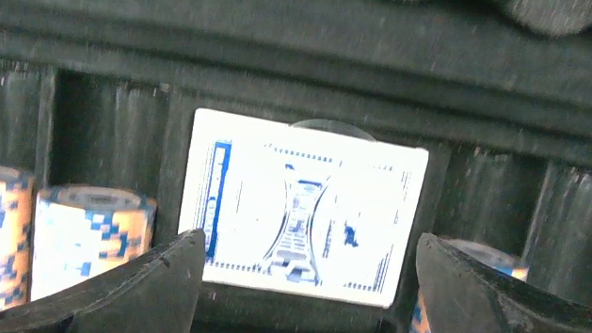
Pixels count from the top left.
**Question:** narrower than 20 cm, the blue-and-white card deck?
**Answer:** yes

**Question:** Find the depth of the blue-and-white card deck. Measure in centimetres. No need to be exact.
**Answer:** 16 cm

